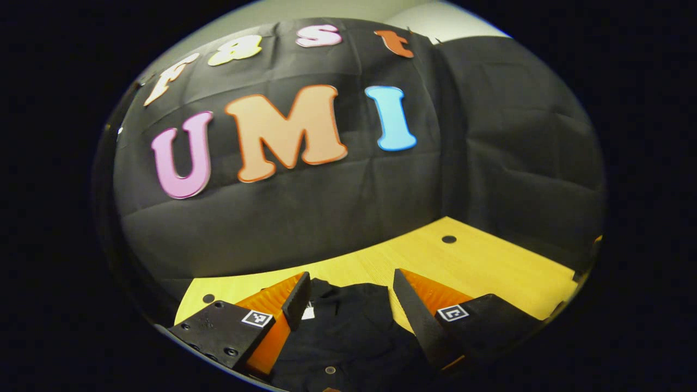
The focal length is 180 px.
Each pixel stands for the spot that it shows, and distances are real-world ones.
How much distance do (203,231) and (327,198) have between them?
426 millimetres

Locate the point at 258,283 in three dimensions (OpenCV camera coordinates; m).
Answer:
(-0.264, 0.288, 0.402)

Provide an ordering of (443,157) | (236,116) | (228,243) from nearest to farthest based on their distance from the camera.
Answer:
1. (236,116)
2. (228,243)
3. (443,157)

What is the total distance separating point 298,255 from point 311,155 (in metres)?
0.355

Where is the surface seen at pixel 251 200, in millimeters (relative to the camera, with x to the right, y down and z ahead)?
(-278, 10, 441)

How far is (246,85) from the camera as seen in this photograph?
1.201 feet

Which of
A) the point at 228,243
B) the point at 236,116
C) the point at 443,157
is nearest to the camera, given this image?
the point at 236,116

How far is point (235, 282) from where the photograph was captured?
15.41 inches

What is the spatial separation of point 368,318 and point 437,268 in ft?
0.798

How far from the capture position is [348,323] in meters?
0.259

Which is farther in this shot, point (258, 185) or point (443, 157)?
point (443, 157)

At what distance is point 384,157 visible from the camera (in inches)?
21.23

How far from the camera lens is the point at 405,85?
1.563 ft

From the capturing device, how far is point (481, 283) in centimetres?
27.5

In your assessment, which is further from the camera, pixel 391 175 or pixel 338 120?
pixel 391 175

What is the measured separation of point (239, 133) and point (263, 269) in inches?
19.33

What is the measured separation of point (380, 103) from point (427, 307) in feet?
1.946

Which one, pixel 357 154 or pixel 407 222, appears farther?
pixel 407 222

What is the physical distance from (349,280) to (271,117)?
0.560 m

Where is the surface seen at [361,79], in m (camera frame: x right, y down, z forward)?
(0.047, -0.454, 0.456)

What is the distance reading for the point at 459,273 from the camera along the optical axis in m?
0.340

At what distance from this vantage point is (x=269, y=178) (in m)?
0.450

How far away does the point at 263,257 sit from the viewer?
18.62 inches
